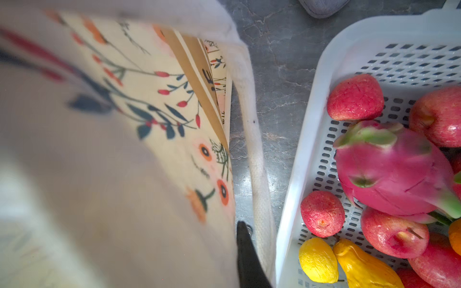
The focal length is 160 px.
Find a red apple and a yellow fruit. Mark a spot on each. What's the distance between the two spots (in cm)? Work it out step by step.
Red apple: at (397, 236), depth: about 19.6 cm
Yellow fruit: at (317, 259), depth: about 23.9 cm
Difference across the image: about 9.3 cm
Depth difference = 23.9 - 19.6 = 4.3 cm
Straight-line distance = sqrt(difference across the image^2 + depth difference^2) = sqrt(9.3^2 + 4.3^2) = 10.2 cm
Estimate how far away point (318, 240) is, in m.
0.260
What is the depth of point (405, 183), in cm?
14.8
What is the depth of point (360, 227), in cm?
25.8
